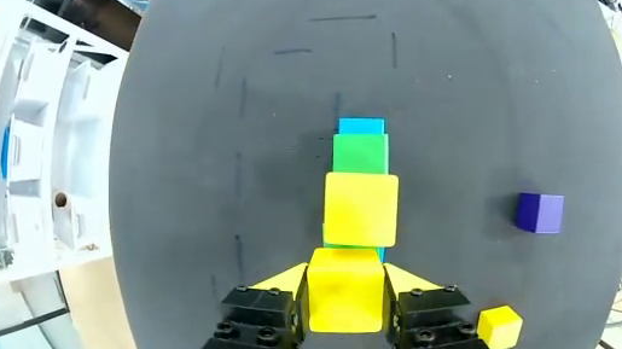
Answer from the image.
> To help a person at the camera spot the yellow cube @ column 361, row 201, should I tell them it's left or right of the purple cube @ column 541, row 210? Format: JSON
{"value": "left"}
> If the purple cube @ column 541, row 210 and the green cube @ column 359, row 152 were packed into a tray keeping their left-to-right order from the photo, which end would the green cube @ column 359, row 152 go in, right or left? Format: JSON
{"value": "left"}
